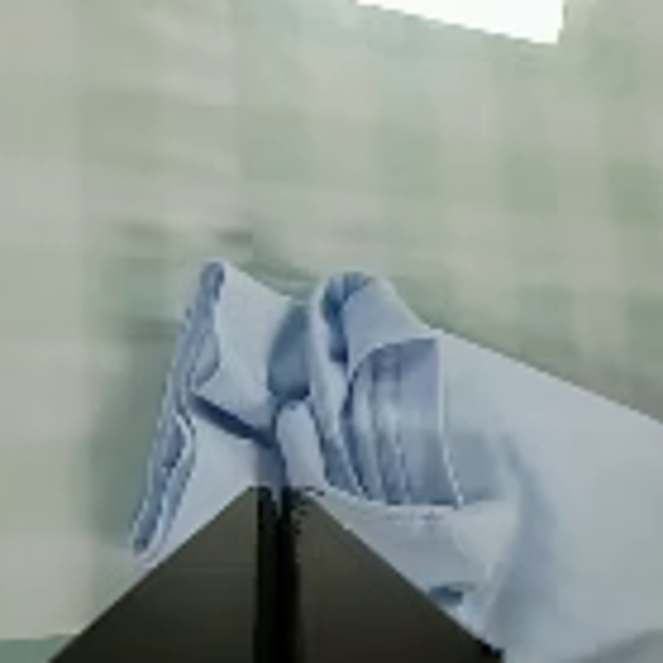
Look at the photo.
Please report the distance between the lens and the point at (345, 336). Report lengths in inches. Reply in plain English.
=> Maybe 19.5 inches.
How far off is the point at (627, 64) from whoever took this picture, in inches? Reply in plain English.
=> Close to 26.6 inches.
Which has the larger distance to the camera, the point at (336, 350) or the point at (517, 107)? Reply in plain English.
=> The more distant is the point at (517, 107).
camera-to-point at (603, 35) minus camera-to-point at (64, 93), in inches? Reply in plain English.
=> By about 7.2 inches.
how far between the point at (603, 35) and the point at (64, 93)
Report lengths in inches. Reply in plain English.
=> Straight line: 13.1 inches.
What depth would a depth sensor at the camera report for the point at (83, 40), in inches? Reply in plain English.
=> The camera is 19.5 inches from the point at (83, 40).
Distance, the point at (336, 350) to the point at (345, 336), in inches? Reply in plain English.
=> Somewhere around 0.3 inches.
